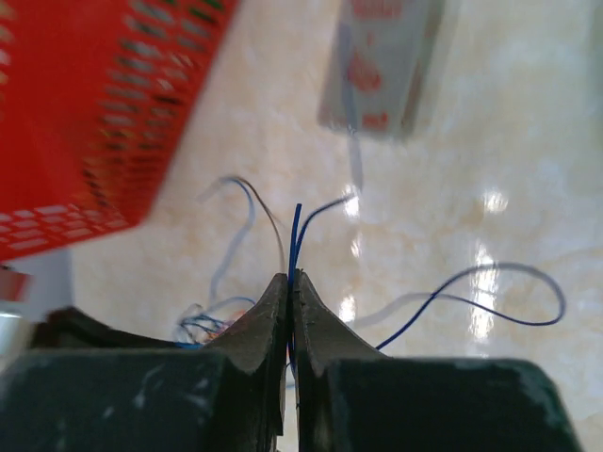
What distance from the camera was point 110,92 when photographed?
33.1 cm

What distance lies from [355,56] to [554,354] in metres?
0.245

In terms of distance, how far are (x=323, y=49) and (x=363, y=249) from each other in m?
0.175

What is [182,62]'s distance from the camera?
36.3cm

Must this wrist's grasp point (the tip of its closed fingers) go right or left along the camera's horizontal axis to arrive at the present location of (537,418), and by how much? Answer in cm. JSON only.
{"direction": "right", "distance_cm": 2.4}

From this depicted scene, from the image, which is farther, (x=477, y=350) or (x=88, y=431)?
(x=477, y=350)

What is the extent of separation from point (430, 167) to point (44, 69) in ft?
0.984

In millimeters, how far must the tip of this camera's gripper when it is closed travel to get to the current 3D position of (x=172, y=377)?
117

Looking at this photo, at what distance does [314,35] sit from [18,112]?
24.8 centimetres

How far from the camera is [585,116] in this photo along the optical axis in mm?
216

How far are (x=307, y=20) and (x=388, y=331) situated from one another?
0.278 metres

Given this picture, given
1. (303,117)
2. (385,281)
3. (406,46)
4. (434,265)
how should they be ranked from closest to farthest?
(406,46) → (434,265) → (385,281) → (303,117)

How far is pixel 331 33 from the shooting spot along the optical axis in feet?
1.017

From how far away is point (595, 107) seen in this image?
213 millimetres

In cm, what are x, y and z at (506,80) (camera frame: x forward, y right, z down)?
(23.8, 13.4, -9.7)

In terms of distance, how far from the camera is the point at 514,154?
24.0cm

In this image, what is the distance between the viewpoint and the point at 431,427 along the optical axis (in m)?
0.030

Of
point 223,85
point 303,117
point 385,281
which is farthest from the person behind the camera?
point 223,85

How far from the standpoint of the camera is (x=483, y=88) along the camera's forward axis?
24.6 centimetres

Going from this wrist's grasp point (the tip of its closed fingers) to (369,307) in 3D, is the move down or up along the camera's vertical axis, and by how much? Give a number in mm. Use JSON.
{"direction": "down", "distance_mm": 47}

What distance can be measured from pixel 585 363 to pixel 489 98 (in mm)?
180

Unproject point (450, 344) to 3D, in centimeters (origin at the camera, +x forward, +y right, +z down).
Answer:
(27.6, 11.2, 8.7)

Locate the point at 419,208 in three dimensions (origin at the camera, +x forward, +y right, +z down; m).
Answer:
(0.281, 0.090, -0.016)

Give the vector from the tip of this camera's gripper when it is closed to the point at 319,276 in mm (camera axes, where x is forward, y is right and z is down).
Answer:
(193, 21, 24)

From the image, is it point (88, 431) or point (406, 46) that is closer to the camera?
point (88, 431)

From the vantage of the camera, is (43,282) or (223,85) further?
(43,282)

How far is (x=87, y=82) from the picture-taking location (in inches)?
12.11
